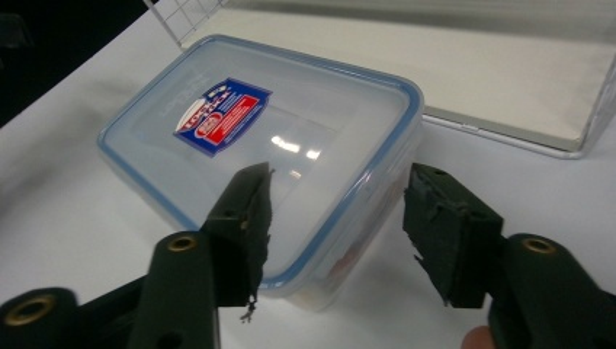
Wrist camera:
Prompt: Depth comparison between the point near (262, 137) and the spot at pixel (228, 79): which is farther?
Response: the spot at pixel (228, 79)

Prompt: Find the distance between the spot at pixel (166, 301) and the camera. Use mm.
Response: approx. 55 mm

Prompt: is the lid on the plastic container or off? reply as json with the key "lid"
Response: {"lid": "on"}

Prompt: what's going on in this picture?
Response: a gripper with two dark fingers is reaching toward a clear plastic container with a blue-rimmed lid on a white surface, with a white wire-edged rack or tray behind it.

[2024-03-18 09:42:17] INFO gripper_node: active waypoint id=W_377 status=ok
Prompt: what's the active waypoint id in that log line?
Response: W_377

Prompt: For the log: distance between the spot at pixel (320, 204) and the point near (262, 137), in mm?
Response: approx. 54 mm

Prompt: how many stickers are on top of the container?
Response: just one

